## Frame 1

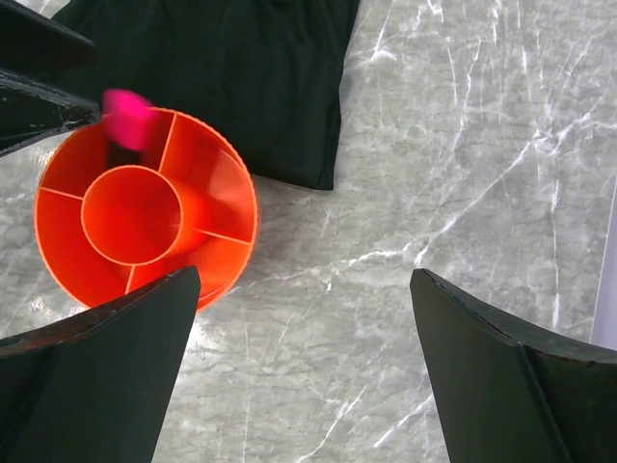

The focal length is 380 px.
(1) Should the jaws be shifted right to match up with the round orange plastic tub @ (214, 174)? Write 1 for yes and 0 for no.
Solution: 0
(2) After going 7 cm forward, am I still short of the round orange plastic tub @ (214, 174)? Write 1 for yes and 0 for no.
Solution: 1
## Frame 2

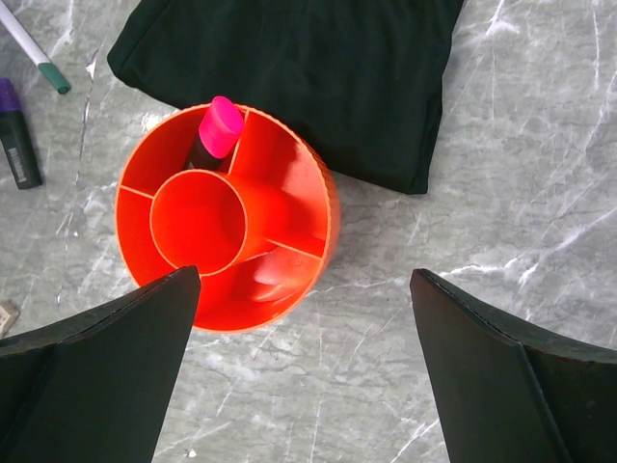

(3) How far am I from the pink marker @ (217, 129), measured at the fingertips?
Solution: 12.1 cm.
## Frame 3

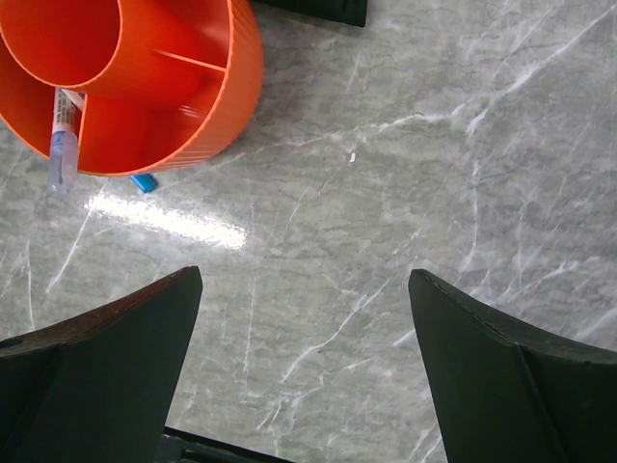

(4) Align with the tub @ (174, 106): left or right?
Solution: Left.
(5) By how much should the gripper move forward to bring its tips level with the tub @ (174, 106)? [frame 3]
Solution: 15.0 cm.
